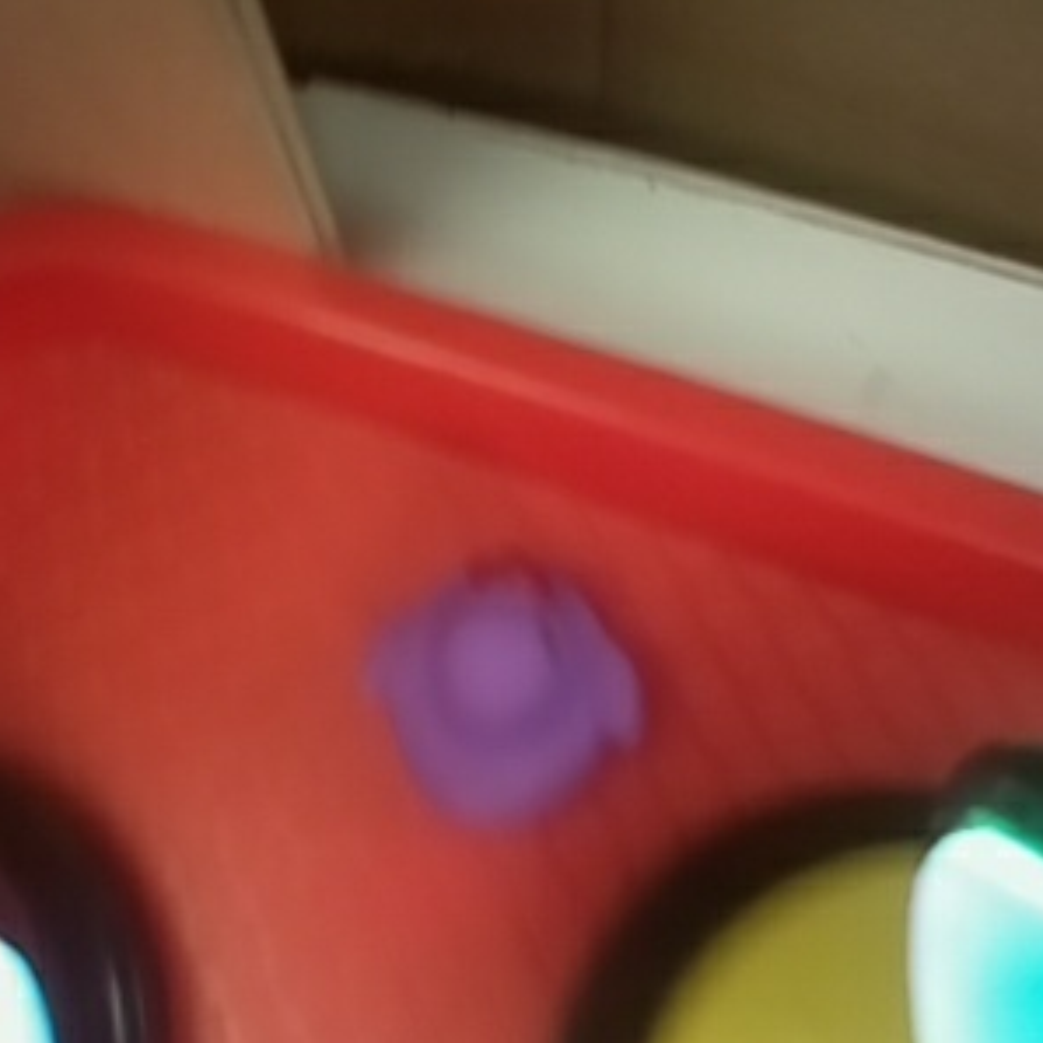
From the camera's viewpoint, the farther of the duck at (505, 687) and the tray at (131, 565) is the tray.
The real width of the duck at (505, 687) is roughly 1.2 in.
